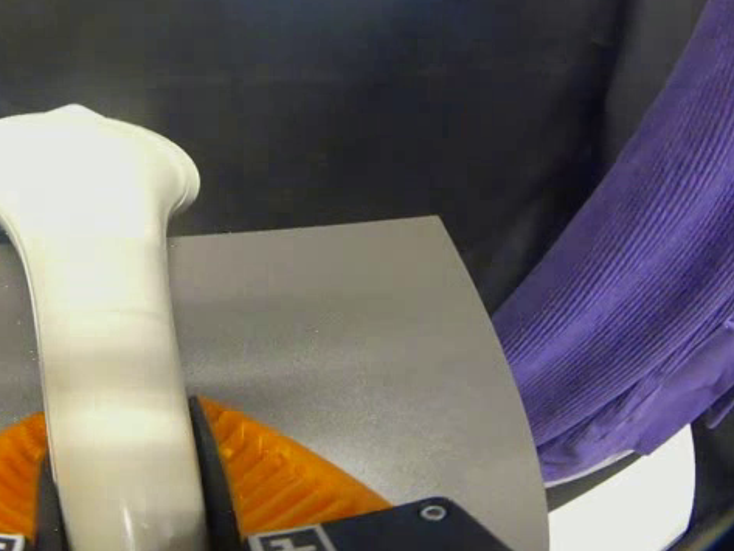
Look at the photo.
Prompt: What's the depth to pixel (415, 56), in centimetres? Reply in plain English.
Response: From the lens, pixel (415, 56) is about 65.5 centimetres away.

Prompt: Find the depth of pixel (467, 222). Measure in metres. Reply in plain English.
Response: From the lens, pixel (467, 222) is about 1.023 metres away.

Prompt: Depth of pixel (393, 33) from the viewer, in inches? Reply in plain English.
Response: In this image, the depth of pixel (393, 33) is roughly 24.2 inches.

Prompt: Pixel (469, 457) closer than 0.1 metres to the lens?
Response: No.

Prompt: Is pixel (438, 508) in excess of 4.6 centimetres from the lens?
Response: Yes.

